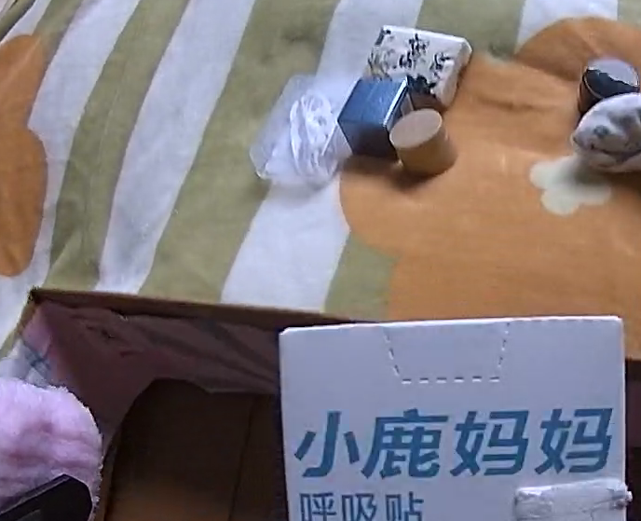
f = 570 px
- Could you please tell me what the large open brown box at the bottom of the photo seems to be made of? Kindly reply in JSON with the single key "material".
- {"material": "cardboard"}
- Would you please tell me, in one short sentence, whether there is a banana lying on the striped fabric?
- No, there is no banana on the striped fabric.
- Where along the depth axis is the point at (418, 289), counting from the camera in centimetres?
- 28.2 centimetres
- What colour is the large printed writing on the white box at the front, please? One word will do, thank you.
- Blue
